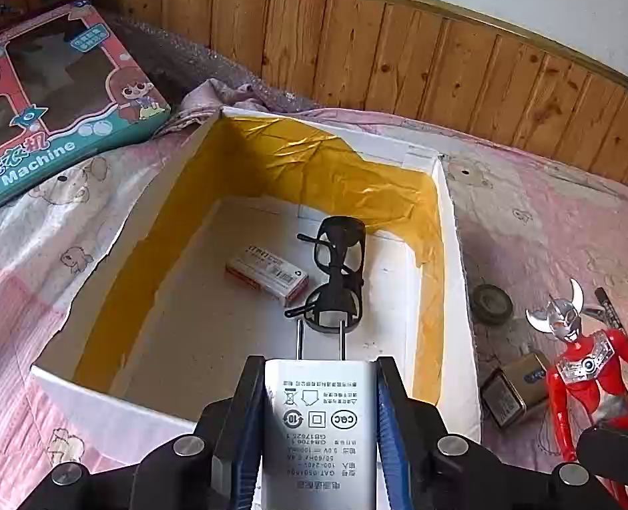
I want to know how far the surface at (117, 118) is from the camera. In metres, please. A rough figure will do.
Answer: 0.44 m
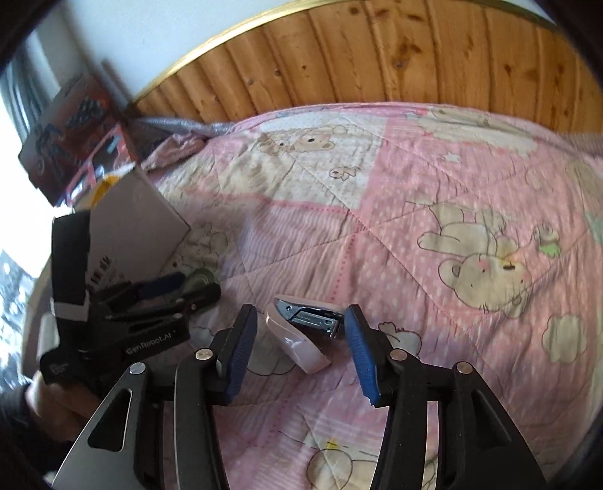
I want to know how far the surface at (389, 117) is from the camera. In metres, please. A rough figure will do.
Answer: 0.30 m
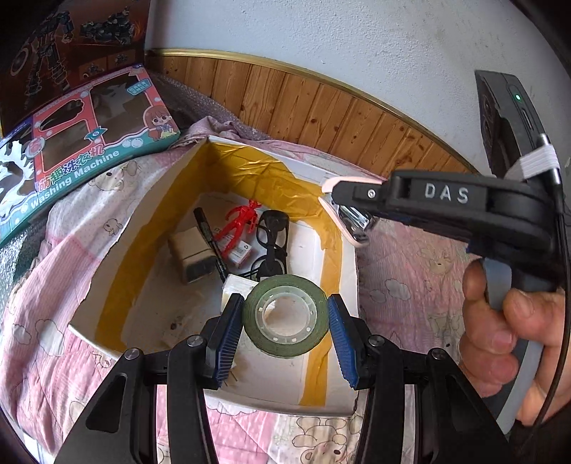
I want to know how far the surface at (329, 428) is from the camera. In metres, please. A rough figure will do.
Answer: 0.19 m
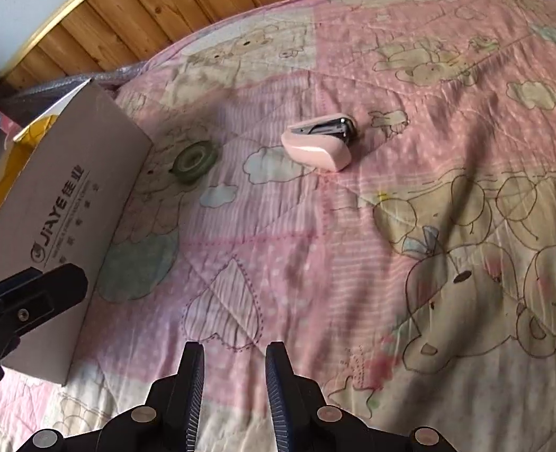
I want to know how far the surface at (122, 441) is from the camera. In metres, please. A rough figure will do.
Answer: 0.06 m
